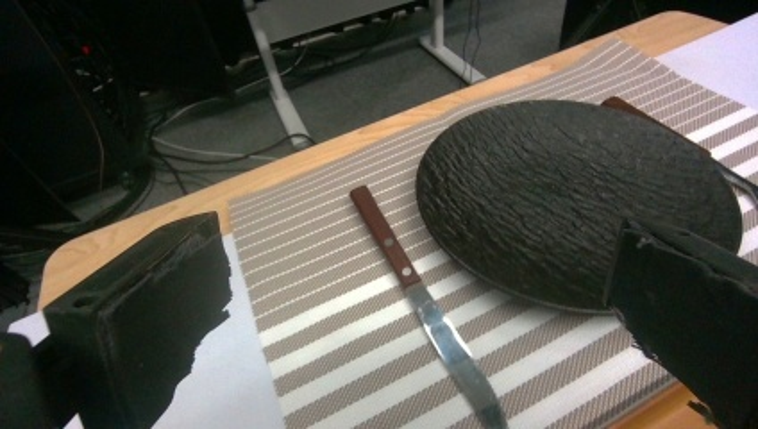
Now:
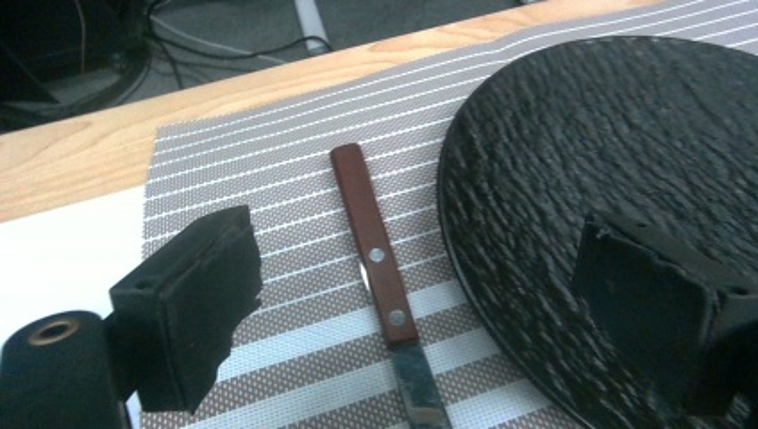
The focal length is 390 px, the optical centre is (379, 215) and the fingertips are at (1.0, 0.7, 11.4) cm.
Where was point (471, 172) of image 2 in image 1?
[435, 189]
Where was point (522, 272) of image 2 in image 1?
[473, 235]
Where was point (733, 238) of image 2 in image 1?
[591, 201]
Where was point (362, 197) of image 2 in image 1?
[374, 215]
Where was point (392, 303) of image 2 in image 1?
[403, 265]
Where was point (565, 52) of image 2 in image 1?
[480, 116]
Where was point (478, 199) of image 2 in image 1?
[442, 202]
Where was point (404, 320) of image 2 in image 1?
[412, 272]
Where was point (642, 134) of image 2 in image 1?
[534, 155]
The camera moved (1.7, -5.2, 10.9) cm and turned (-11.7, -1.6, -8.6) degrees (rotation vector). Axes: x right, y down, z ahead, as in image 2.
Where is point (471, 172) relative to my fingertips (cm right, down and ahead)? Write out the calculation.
Same point in image 1: (435, 189)
Lens distortion: small
With the camera's turn undone = (435, 189) rotated by (11.7, 1.6, 8.6) degrees = (458, 117)
Disparity in y = 117 - 172 = -55 px
Pixels from centre = 117 - 215 = -98 px
Depth = (focal length · move down - pixels from centre · move ahead) / disparity = (390 · (-5.2) - (-98) · 10.9) / (-55) = (-2028 - (-1068.2)) / (-55) = -959.8 / (-55) = 17.5 cm
Right of the camera = (x - centre x) · depth / focal length = (471 - 379) · 17.5 / 390 = 4.1 cm
Down from the camera = (y - centre y) · depth / focal length = (172 - 215) · 17.5 / 390 = -1.9 cm
Offset = (right, down, depth) - fingertips = (4.1, -1.9, 17.5) - (1.0, 0.7, 11.4) = (3.1, -2.6, 6.1) cm
Is that point where the fingertips would close? no
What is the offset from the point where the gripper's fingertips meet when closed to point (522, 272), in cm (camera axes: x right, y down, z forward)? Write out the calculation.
Same point in image 1: (473, 235)
Lens distortion: small
With the camera's turn undone = (473, 235) rotated by (11.7, 1.6, 8.6) degrees = (487, 170)
Disparity in y = 170 - 272 = -102 px
Pixels from centre = 170 - 215 = -45 px
Depth = (focal length · move down - pixels from centre · move ahead) / disparity = (390 · (-5.2) - (-45) · 10.9) / (-102) = (-2028 - (-490.5)) / (-102) = -1537.5 / (-102) = 15.1 cm
Right of the camera = (x - centre x) · depth / focal length = (522 - 379) · 15.1 / 390 = 5.5 cm
Down from the camera = (y - centre y) · depth / focal length = (272 - 215) · 15.1 / 390 = 2.2 cm
Offset = (right, down, depth) - fingertips = (5.5, 2.2, 15.1) - (1.0, 0.7, 11.4) = (4.5, 1.5, 3.7) cm
Is that point where the fingertips would close? no
